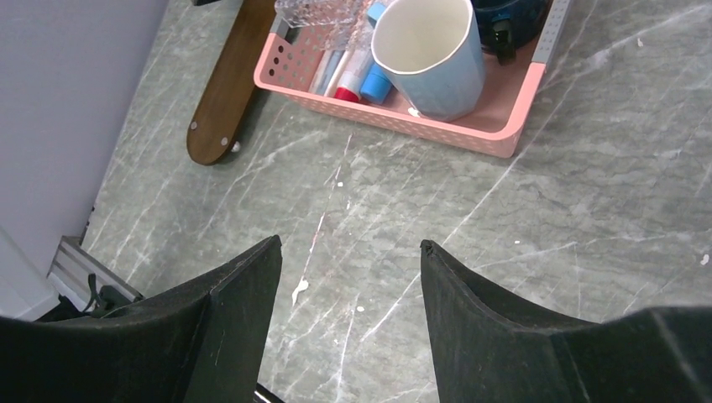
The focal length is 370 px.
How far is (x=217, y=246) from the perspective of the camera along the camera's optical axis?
0.51 meters

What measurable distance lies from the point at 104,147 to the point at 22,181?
0.466ft

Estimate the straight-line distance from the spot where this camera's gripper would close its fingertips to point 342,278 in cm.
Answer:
26.5

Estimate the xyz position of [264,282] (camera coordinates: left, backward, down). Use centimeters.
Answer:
(3.4, -12.5, 2.8)

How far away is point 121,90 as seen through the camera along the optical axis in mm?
724

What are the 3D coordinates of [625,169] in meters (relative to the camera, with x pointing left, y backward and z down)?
(-0.220, -0.301, -0.026)

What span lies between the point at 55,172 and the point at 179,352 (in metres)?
0.81

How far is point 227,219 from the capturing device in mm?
508

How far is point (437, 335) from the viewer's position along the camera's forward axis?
111mm

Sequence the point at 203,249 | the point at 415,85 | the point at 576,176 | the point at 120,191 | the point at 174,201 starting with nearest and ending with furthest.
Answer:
the point at 415,85
the point at 576,176
the point at 203,249
the point at 174,201
the point at 120,191

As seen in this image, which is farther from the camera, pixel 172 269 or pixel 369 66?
pixel 172 269

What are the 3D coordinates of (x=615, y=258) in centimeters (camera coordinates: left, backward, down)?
(-20.4, -29.2, 4.7)

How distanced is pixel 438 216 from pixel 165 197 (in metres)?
0.45

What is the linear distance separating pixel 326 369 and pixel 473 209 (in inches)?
9.11

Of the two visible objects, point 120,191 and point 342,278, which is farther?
point 120,191

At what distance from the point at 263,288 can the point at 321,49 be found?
39.6cm

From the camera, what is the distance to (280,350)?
425 mm

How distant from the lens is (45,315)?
451 mm

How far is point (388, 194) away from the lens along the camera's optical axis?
399mm

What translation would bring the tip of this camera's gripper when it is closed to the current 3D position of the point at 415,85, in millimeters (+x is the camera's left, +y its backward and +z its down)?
(-48, -145, -111)

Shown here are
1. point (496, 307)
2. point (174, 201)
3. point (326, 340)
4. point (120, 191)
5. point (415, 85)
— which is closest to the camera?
point (496, 307)

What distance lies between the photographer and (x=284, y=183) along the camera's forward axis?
18.57 inches

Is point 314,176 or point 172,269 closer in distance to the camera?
point 314,176

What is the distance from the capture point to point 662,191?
28.7 centimetres

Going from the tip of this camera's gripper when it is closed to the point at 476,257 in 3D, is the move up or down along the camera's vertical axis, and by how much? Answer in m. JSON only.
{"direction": "down", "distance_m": 0.036}

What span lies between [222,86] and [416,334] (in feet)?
1.40

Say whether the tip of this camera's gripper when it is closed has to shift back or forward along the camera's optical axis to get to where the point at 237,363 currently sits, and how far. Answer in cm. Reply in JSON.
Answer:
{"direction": "back", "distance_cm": 5.1}
